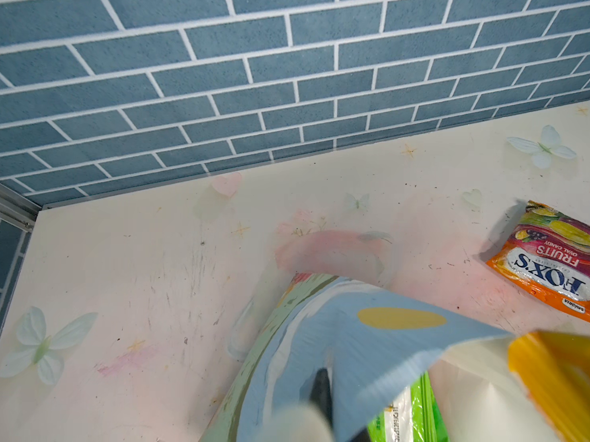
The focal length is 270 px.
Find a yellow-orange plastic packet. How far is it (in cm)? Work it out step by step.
Position in the image: (556, 257)
Opposite edges: (541, 300), (579, 221)
Span in pixels = sqrt((579 - 541)**2 + (300 - 221)**2) = 88 px
Real span ~ 12.4 cm
Distance from the camera = focal length * real span / span in pixels = 270 * 12.4 / 88 = 38.0 cm
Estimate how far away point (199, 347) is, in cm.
35.5
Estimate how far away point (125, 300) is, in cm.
38.6
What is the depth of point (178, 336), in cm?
36.2
